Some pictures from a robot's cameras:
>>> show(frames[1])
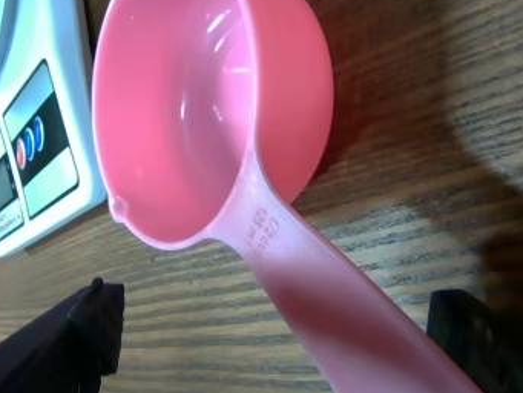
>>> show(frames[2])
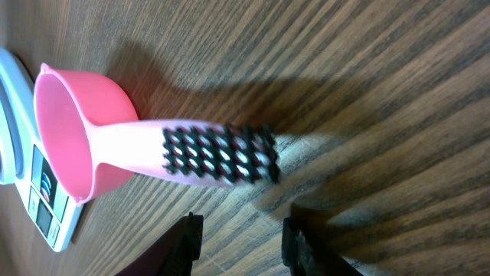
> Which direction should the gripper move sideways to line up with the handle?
left
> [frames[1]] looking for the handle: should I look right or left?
right
